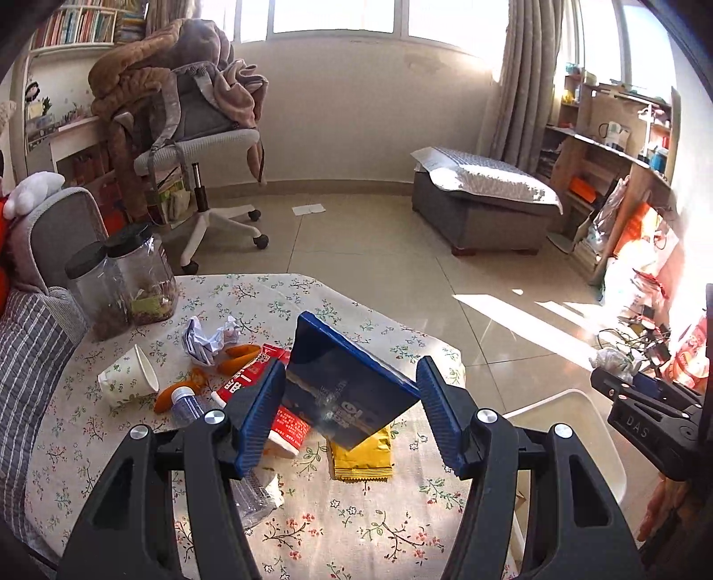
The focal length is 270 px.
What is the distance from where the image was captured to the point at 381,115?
1.395 m

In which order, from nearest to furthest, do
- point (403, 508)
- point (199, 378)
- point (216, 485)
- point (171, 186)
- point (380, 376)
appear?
point (216, 485), point (380, 376), point (403, 508), point (199, 378), point (171, 186)

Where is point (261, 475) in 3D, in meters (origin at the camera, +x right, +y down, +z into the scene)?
(-0.087, 0.173, 0.213)

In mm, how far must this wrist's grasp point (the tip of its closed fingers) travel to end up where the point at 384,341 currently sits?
276

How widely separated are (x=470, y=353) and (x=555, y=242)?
1219 mm

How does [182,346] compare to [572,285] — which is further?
[572,285]

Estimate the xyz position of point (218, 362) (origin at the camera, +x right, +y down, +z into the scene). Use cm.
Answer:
(-18.0, 9.0, 33.5)

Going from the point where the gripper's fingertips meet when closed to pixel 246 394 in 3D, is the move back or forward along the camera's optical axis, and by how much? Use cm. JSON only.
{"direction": "back", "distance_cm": 4.3}

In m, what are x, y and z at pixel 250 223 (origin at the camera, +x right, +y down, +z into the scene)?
(-0.511, -0.363, 1.292)

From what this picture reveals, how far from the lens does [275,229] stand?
4.116ft

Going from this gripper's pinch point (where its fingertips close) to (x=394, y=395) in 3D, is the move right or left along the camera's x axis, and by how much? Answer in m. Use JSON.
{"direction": "right", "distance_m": 0.018}

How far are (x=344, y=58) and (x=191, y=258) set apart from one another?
1380 mm

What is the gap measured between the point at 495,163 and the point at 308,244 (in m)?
1.027

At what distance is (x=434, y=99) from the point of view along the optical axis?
131.1 cm

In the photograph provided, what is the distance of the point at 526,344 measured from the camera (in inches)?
28.55

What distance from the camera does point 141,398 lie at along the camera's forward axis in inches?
11.04

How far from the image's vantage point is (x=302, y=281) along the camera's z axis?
499 millimetres

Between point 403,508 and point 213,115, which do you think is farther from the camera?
point 213,115

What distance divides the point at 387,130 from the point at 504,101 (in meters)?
0.760

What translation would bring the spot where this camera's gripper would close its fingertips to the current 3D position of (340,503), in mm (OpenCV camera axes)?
(-10, 168, 83)

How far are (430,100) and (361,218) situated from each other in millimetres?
907

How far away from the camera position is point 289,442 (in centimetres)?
20.3

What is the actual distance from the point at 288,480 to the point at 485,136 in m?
1.777

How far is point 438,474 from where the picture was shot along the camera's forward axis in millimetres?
231

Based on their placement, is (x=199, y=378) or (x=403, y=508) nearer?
(x=403, y=508)

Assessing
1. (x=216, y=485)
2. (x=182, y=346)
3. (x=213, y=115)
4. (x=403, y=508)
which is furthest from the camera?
(x=213, y=115)

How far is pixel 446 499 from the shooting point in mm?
209
